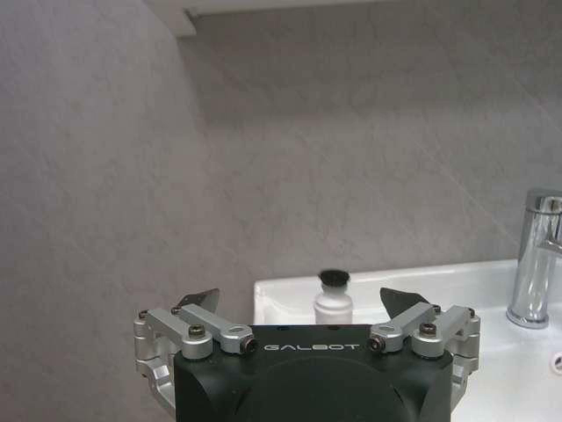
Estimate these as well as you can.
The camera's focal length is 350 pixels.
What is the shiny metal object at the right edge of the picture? A chrome tap
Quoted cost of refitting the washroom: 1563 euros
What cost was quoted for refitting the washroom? 1563 euros
What's the distance to the chrome tap at (x=538, y=259) from the camera position? (in millimetres) Use a full sentence. The estimated depth of the chrome tap at (x=538, y=259) from the camera is 460 millimeters.
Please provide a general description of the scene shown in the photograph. The photograph shows a washroom setting with a white basin and fittings set against grey, faintly veined walls. A small white container with a dark top stands on the basin, and a shiny metal tap is at the right. A black and silver robotic gripper occupies the lower part of the view.
